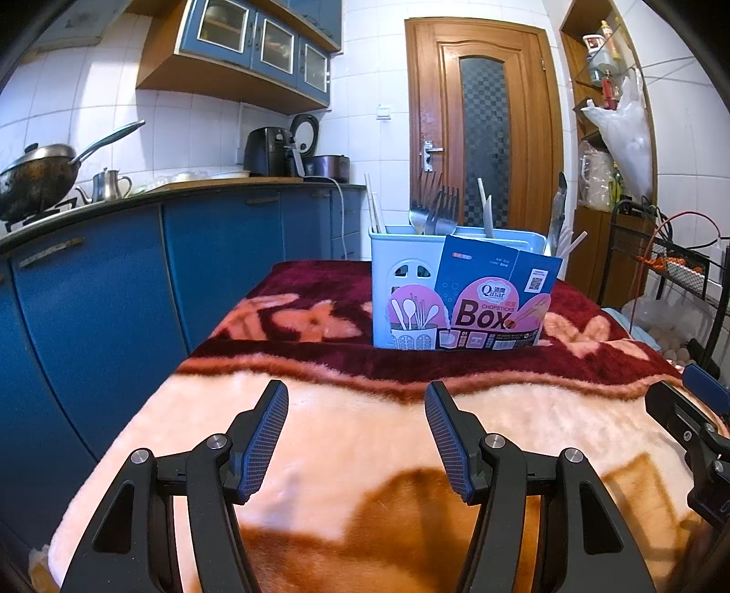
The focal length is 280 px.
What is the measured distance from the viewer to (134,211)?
16.64 inches

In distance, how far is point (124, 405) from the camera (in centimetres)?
44.8

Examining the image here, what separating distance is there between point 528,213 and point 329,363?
148.4 cm

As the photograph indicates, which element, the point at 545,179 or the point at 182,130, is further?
the point at 545,179

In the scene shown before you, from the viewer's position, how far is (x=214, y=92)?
88.0 centimetres

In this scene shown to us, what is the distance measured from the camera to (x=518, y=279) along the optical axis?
0.215 metres

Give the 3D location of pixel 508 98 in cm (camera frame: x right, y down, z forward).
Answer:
(79.9, -113.9, 101.6)

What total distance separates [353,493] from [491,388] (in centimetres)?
13.3

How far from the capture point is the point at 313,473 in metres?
0.139

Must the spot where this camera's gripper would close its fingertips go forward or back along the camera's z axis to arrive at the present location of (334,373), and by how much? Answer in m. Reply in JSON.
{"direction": "forward", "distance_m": 0.097}

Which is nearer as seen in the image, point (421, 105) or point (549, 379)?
point (549, 379)

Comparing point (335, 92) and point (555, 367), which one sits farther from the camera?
point (335, 92)

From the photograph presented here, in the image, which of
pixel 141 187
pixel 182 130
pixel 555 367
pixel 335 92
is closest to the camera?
pixel 555 367

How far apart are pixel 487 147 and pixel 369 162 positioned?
67.7cm

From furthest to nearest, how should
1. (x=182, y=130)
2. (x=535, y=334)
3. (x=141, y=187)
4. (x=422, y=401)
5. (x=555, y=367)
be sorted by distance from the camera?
1. (x=182, y=130)
2. (x=141, y=187)
3. (x=535, y=334)
4. (x=555, y=367)
5. (x=422, y=401)

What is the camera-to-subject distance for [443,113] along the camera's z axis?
117.9cm

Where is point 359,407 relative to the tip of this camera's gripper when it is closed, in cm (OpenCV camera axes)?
(0.1, 3.2, 5.9)

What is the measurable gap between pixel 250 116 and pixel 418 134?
3.029ft

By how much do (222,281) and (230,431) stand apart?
0.732 m

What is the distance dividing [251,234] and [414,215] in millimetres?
660

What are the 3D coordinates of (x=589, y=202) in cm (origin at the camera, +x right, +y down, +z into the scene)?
(103.9, -49.4, 87.8)

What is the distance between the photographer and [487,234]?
0.876 feet

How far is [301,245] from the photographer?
106.9 centimetres

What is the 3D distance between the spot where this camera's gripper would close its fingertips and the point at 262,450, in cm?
5.9

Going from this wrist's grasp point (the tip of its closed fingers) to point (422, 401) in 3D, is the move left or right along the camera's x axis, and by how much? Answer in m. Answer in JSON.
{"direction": "right", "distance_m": 0.046}

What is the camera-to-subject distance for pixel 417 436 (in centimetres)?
16.4

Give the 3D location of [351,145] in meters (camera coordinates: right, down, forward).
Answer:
(-0.047, -0.978, 1.450)
